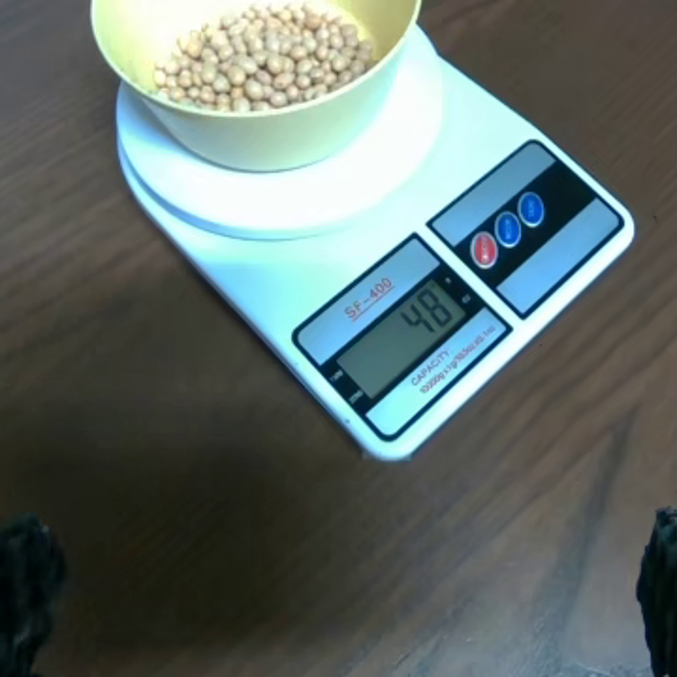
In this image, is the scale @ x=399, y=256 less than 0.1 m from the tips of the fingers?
No.

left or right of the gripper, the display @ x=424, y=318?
Right.

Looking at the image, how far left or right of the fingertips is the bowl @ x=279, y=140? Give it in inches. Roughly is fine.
Left 1 in.

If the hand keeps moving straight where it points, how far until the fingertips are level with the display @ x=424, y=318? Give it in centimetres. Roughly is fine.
Approx. 14 cm.

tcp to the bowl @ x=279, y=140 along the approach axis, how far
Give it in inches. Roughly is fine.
Approx. 6 in.

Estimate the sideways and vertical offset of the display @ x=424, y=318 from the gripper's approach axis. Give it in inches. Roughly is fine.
Right 1 in; down 1 in.

